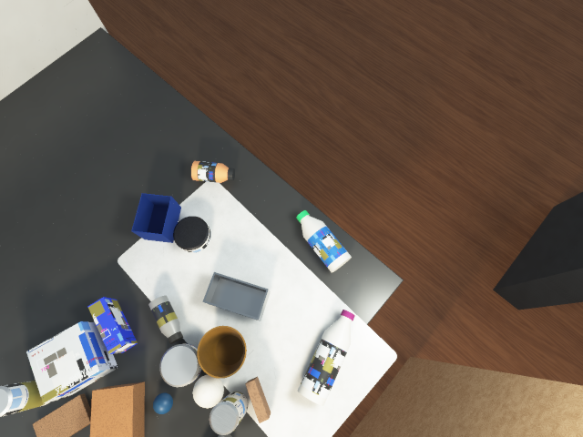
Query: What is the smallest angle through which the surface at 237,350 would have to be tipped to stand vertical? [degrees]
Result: 89°
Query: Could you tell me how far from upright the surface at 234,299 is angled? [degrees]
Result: 90°
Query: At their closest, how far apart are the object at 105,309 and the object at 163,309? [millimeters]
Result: 63 millimetres
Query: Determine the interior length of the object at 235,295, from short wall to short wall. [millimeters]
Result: 120 millimetres
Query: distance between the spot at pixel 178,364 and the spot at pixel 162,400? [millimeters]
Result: 73 millimetres
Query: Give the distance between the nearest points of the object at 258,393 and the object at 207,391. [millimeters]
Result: 50 millimetres
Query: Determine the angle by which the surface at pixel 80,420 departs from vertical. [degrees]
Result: 90°
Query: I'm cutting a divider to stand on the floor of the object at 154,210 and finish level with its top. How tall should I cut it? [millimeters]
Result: 72 millimetres
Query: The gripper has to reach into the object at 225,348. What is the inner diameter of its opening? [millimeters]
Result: 92 millimetres
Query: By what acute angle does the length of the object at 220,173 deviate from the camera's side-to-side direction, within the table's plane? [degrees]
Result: 6°
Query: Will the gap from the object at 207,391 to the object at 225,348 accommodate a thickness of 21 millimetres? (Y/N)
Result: N
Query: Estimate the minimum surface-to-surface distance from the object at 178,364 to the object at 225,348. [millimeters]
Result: 22 millimetres
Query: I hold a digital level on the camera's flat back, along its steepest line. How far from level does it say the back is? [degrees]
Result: 19°
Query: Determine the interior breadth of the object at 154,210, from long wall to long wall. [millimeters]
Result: 69 millimetres
